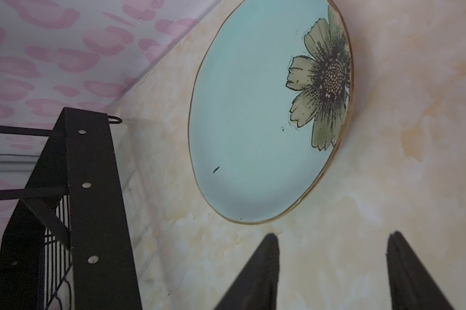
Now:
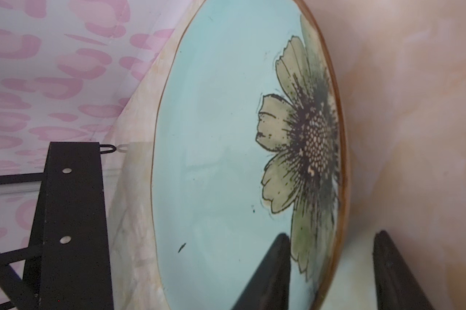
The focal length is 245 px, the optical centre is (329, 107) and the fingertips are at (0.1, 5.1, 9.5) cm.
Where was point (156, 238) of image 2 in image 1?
[194, 167]
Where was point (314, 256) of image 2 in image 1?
[331, 137]
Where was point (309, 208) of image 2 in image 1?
[326, 116]
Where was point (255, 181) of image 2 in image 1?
[284, 111]
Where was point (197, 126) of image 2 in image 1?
[233, 84]
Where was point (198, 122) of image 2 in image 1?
[233, 81]
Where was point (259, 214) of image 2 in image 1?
[287, 131]
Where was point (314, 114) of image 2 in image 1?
[332, 62]
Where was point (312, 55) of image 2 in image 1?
[334, 27]
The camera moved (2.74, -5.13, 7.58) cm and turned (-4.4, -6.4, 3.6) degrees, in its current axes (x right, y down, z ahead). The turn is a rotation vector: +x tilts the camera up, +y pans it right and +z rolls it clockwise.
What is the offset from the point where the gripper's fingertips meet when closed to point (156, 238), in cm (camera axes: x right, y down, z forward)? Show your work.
In image 1: (194, 167)
Lens distortion: small
Without the rotation = (194, 167) rotated by (4.4, 6.4, -3.6) degrees = (233, 152)
Parallax in y = 152 - 238 = -86 px
Pixels from centre = 152 - 107 = 45 px
Depth = (focal length × move down - pixels from centre × move ahead) / parallax = (245 × (-5.13) - 45 × 7.58) / (-86) = (-1256.85 - 341.1) / (-86) = -1597.95 / (-86) = 18.6 cm
Right of the camera ≈ -13.2 cm
Down from the camera ≈ 9.3 cm
Offset = (right, down, depth) - fingertips = (-13.2, 9.3, 18.6) - (0.1, 5.1, 9.5) = (-13.3, 4.2, 9.1) cm
If I closed now, would that point be between the fingertips? no
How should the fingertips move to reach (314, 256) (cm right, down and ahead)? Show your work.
In image 1: (331, 137)
Lens distortion: small
Without the rotation = (331, 137) rotated by (4.4, 6.4, -3.6) degrees = (360, 117)
Parallax in y = 117 - 256 = -139 px
Pixels from centre = 117 - 107 = 10 px
Depth = (focal length × move down - pixels from centre × move ahead) / parallax = (245 × (-5.13) - 10 × 7.58) / (-139) = (-1256.85 - 75.8) / (-139) = -1332.65 / (-139) = 9.6 cm
Right of the camera ≈ -0.6 cm
Down from the camera ≈ 5.5 cm
Offset = (right, down, depth) - fingertips = (-0.6, 5.5, 9.6) - (0.1, 5.1, 9.5) = (-0.7, 0.4, 0.1) cm
If I closed now, would that point be between the fingertips? yes
